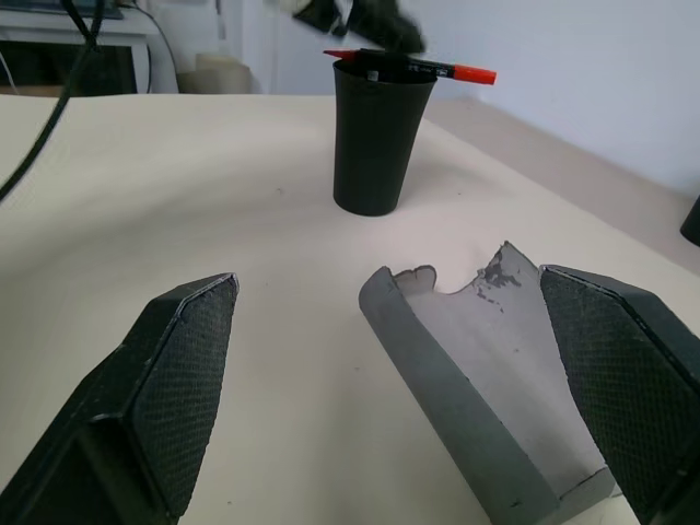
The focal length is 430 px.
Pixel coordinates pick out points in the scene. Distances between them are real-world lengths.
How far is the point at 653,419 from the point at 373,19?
30.0 centimetres

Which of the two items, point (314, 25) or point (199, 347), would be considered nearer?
point (199, 347)

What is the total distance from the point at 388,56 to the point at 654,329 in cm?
31.6

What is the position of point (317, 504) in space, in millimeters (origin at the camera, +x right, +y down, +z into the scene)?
(-11, 95, 169)

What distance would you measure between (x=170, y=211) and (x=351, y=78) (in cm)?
16.9

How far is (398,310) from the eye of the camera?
0.233 m

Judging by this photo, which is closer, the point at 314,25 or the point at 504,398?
the point at 504,398

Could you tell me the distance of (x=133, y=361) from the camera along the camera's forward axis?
0.061 metres

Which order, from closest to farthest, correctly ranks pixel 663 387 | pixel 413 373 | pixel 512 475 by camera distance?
1. pixel 663 387
2. pixel 512 475
3. pixel 413 373

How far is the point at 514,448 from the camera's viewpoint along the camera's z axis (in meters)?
0.171

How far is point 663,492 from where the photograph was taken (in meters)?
0.062

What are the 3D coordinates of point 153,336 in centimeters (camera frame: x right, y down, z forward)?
(-2.9, 1.1, 6.5)

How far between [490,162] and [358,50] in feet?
0.814

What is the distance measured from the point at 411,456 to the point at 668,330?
0.488 ft

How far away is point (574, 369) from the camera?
0.285 feet

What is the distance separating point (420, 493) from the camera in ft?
0.583

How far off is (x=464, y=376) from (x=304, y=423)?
76 millimetres

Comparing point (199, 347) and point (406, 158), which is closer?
point (199, 347)

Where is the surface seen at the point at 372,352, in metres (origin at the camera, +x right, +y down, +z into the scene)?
(0.015, 0.050, 0.242)

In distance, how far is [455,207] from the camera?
405mm

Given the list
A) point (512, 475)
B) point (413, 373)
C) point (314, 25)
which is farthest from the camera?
point (314, 25)

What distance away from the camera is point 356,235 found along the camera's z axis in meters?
0.343

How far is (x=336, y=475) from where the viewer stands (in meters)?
0.179
